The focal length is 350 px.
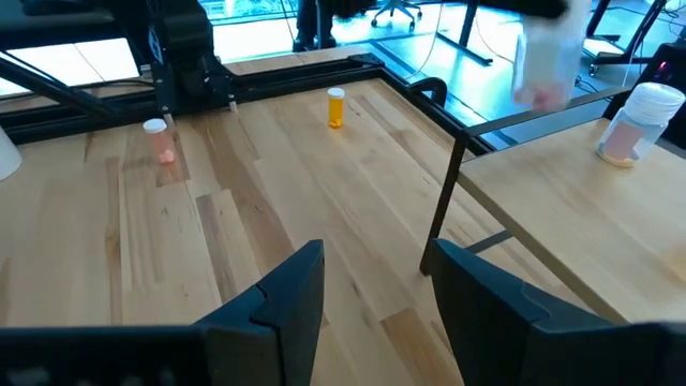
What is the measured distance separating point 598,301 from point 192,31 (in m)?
0.58

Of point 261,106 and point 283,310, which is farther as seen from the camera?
point 261,106

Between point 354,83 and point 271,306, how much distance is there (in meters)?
0.68

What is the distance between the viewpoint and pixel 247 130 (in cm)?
56.0

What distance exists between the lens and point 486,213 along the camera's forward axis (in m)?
0.45

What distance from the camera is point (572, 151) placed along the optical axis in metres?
0.30

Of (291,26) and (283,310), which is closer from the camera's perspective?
(283,310)

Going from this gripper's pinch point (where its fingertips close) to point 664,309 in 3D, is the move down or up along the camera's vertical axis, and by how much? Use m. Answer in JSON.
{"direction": "down", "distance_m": 0.047}

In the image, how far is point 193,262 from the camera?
1.220 ft

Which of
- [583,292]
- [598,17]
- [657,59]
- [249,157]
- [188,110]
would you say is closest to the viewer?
[583,292]

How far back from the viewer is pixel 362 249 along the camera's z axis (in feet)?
1.30

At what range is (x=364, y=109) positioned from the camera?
24.66 inches

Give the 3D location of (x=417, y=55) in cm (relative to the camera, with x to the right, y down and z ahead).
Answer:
(58.0, -119.0, 299.7)

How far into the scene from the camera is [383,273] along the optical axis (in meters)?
0.37

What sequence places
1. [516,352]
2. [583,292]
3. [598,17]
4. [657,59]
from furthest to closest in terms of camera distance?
1. [598,17]
2. [657,59]
3. [583,292]
4. [516,352]

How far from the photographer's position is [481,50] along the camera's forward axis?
10.227ft

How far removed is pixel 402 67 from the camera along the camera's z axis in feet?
9.21

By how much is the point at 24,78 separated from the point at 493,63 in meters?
3.12

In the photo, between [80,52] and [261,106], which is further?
[80,52]

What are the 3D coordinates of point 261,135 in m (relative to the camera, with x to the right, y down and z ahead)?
(-0.142, -0.091, 0.552)

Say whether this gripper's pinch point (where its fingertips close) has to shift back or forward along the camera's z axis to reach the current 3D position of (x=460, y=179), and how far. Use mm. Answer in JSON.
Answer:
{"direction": "forward", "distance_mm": 170}

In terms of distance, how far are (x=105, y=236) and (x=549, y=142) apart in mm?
473

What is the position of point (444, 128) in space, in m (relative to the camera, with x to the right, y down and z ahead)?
(0.159, -0.110, 0.590)

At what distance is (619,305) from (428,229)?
0.24 meters

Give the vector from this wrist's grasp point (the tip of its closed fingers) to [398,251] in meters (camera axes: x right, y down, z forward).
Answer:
(0.044, 0.048, 0.286)

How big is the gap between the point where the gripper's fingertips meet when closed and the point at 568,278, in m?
0.17

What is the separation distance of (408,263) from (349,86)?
42.6cm
